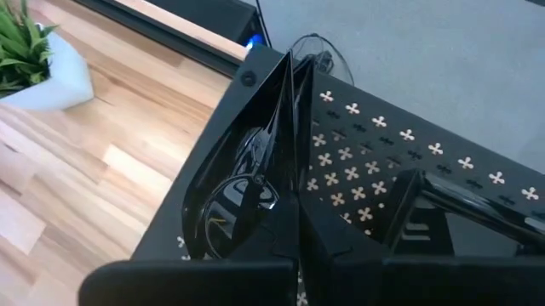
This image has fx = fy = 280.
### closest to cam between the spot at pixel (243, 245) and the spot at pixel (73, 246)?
The spot at pixel (243, 245)

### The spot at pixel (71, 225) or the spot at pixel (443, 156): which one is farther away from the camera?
The spot at pixel (71, 225)

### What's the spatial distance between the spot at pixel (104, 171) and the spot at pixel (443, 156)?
13.1 inches

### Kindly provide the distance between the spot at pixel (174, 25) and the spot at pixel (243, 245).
12.9 inches

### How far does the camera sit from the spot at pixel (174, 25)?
12.7 inches

